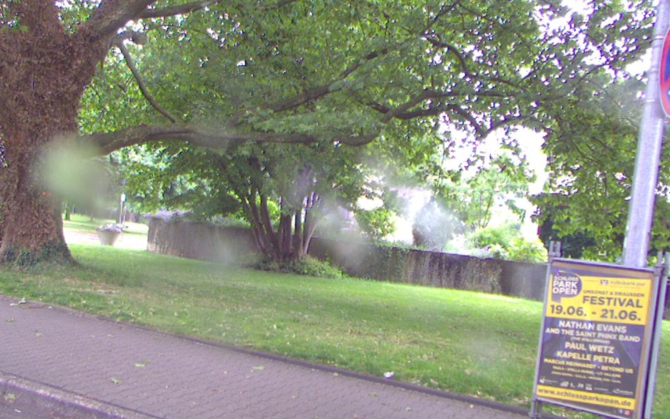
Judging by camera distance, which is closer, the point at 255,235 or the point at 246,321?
the point at 246,321

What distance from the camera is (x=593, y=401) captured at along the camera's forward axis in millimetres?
4680

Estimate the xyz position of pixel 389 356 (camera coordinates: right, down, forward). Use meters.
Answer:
(0.63, 1.69, 8.48)

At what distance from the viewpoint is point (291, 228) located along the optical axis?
26.6 m

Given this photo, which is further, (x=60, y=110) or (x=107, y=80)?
(x=107, y=80)

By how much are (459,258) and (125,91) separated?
1303 centimetres

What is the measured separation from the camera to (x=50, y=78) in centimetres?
1301

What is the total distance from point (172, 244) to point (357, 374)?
2285 centimetres

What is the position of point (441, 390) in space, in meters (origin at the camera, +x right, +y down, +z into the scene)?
(1.09, 1.81, 7.41)

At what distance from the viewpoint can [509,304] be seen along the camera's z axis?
67.9 feet

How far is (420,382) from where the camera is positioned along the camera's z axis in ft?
25.0

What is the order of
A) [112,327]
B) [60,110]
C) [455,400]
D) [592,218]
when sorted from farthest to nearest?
[592,218] → [60,110] → [112,327] → [455,400]

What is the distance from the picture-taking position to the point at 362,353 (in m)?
8.41

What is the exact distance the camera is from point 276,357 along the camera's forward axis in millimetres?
8178

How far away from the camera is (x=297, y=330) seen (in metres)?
9.70

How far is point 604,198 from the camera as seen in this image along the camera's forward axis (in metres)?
17.0

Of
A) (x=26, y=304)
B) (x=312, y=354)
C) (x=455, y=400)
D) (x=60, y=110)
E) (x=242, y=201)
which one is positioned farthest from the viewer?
(x=242, y=201)

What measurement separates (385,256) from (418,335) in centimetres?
1571

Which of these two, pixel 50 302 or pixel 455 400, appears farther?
pixel 50 302

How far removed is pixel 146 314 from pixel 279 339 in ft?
7.27

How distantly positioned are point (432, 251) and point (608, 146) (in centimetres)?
1247

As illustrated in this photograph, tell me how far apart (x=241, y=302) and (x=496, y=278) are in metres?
14.7

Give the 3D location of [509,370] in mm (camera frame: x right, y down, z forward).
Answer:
(2013, 1828, 8501)
